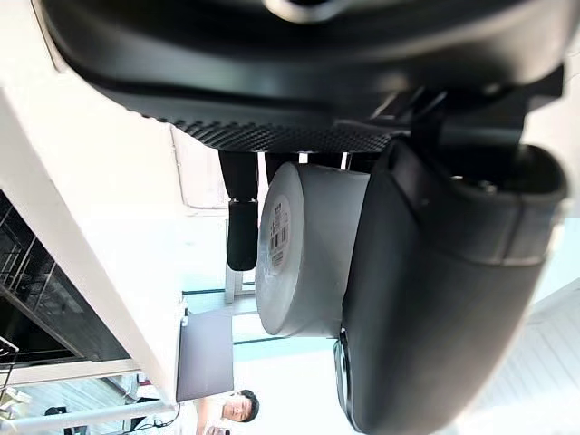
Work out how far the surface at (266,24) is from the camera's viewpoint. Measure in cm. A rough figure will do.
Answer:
4
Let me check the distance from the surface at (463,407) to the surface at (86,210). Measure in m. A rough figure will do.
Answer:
0.35
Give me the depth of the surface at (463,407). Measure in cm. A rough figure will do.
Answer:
6
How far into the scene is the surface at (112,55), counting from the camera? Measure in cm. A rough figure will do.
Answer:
4
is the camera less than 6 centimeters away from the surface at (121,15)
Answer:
yep
